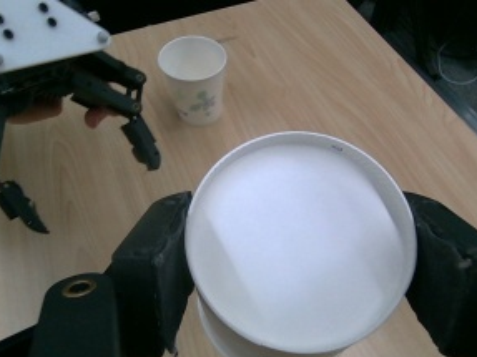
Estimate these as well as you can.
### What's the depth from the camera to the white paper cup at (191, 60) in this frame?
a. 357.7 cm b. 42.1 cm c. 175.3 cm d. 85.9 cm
b

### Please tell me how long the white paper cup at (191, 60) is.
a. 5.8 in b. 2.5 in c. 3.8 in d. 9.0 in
c

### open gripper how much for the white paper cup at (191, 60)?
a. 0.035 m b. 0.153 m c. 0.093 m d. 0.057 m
d

